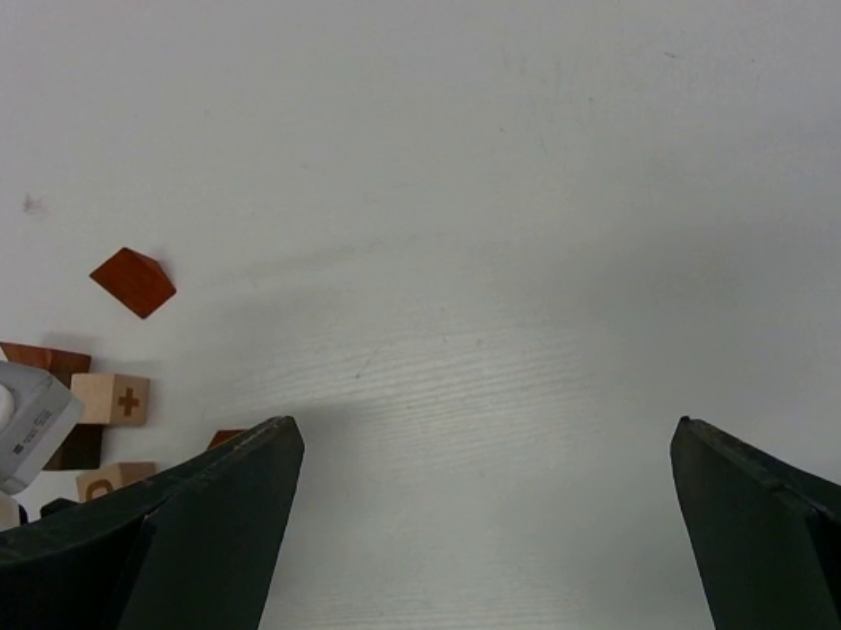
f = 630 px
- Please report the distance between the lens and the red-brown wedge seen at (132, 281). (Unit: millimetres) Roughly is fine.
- approx. 387 mm
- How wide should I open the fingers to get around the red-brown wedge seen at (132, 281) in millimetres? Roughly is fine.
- approx. 39 mm
